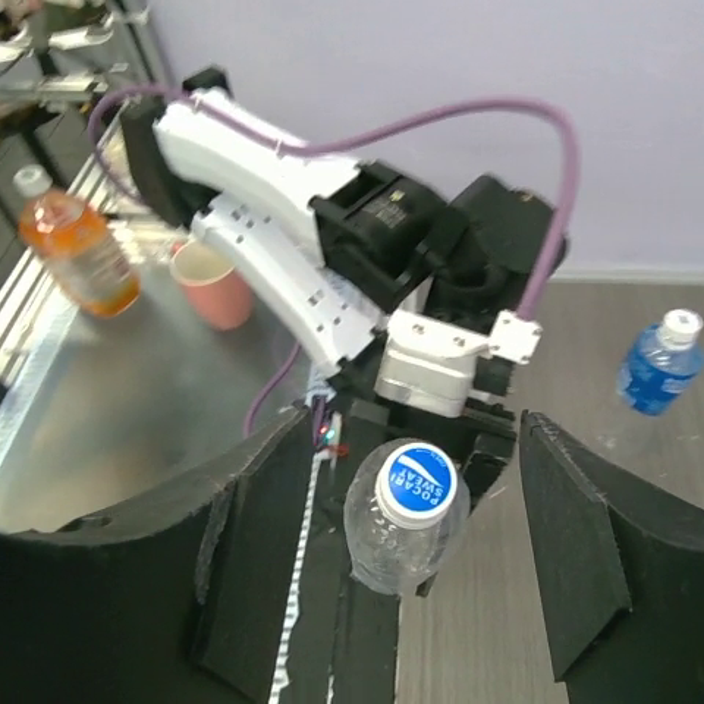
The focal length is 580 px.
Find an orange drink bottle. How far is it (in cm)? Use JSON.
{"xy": [78, 250], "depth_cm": 67.9}
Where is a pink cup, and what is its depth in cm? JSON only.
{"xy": [214, 282], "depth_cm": 67.3}
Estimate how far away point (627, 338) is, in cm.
74.5
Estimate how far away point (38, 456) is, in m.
0.658
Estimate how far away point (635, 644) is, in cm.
6.7
